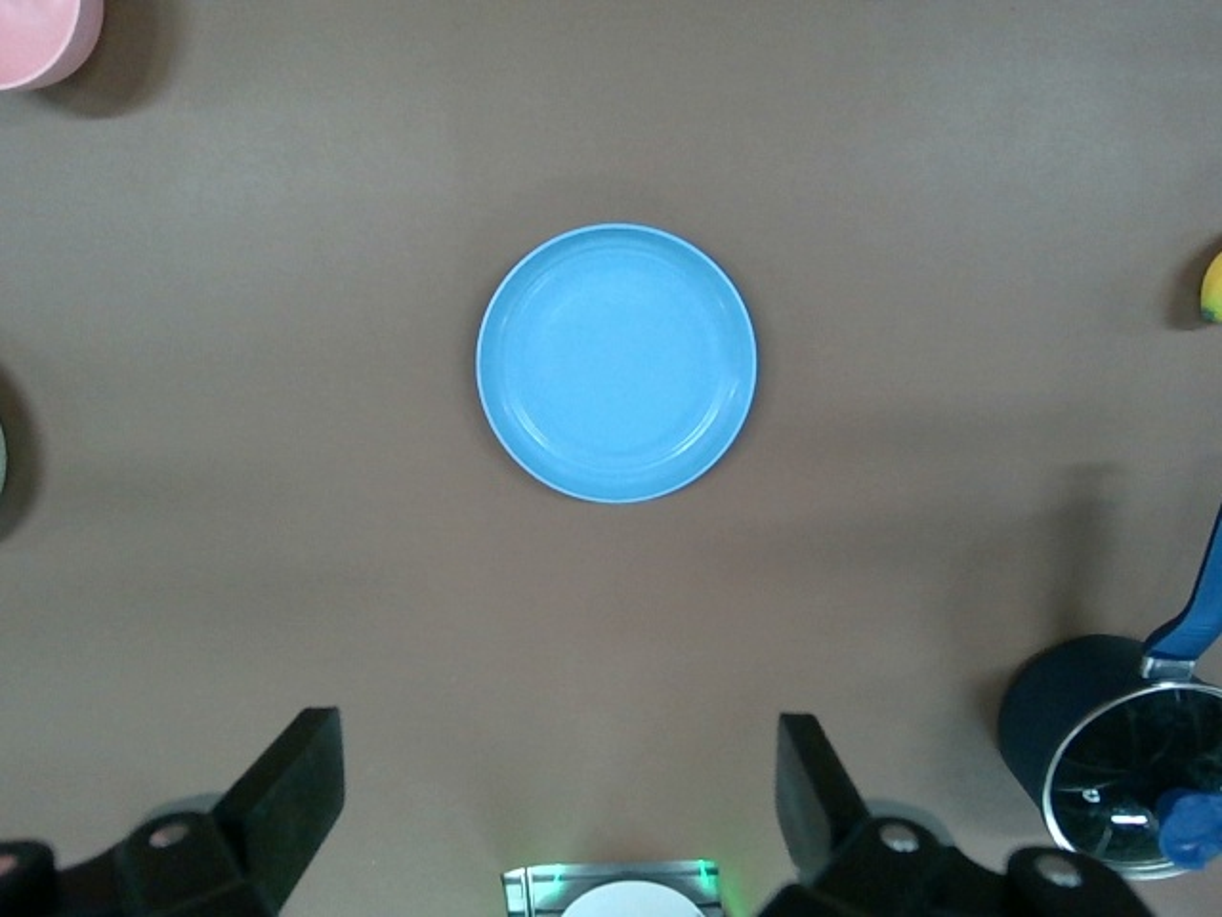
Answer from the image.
Compared to the pink plate near (48, 37), does the blue plate near (617, 339) lie to the left or the right in this wrist-camera image?
right
In the image, is the blue plate near (617, 339) up or down from the pink plate near (48, 37)?
down
Given a maximum jaw aperture of 110 mm, is the blue plate near (617, 339) too wide to be grasped between the jaws?
yes
